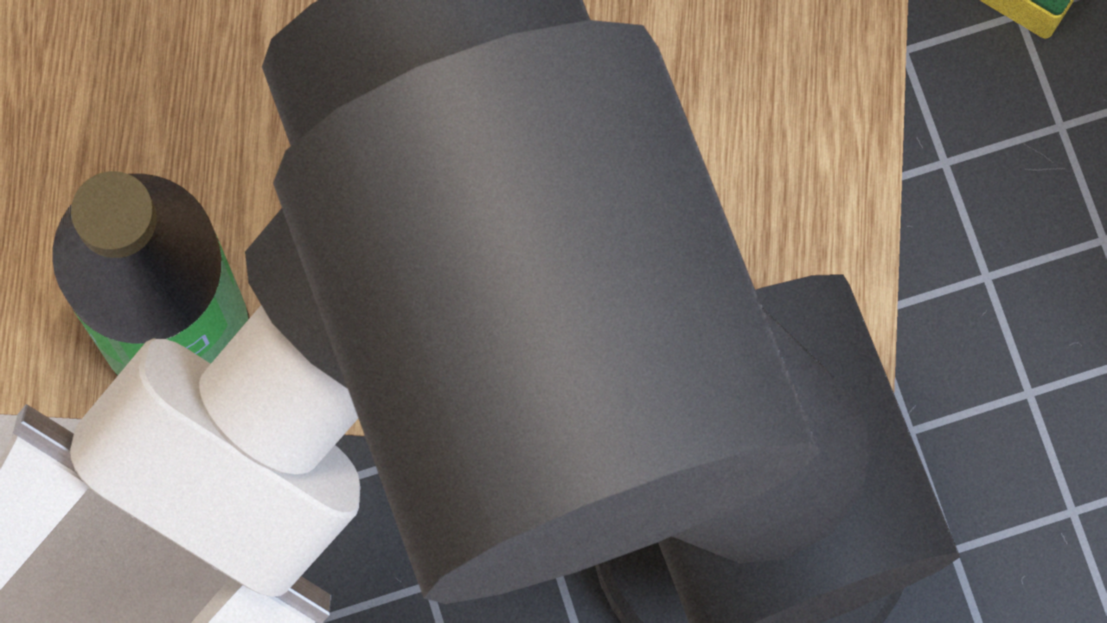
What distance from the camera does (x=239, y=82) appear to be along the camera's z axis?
132.7 centimetres

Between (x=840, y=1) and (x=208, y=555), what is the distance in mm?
474

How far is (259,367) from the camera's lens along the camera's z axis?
965 mm

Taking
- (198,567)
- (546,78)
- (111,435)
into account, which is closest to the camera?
(546,78)

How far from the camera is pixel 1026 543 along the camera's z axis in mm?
1282

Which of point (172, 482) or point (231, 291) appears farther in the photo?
point (231, 291)

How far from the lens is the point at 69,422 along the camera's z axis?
2084mm

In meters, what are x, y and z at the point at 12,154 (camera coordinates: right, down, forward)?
(-0.240, -0.070, 1.319)

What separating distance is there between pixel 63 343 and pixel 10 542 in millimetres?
299

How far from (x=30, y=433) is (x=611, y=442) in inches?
13.89

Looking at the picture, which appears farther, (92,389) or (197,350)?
(92,389)

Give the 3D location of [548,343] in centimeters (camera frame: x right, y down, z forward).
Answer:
(-0.1, 0.8, 69.6)

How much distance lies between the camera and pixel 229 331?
1237mm

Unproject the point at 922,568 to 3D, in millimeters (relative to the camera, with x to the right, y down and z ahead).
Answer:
(138, 96, 1114)

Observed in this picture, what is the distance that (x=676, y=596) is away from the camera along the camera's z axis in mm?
1239

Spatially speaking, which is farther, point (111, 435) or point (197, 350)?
point (197, 350)

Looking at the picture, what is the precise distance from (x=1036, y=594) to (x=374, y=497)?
0.943 ft

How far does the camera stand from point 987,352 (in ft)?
4.269

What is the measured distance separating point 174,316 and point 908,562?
0.982 feet

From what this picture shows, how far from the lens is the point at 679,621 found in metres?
1.236

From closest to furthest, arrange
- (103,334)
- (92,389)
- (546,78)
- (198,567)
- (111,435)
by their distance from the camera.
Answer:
(546,78) → (111,435) → (103,334) → (92,389) → (198,567)

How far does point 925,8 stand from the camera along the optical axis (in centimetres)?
133.8

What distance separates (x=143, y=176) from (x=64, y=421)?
947mm
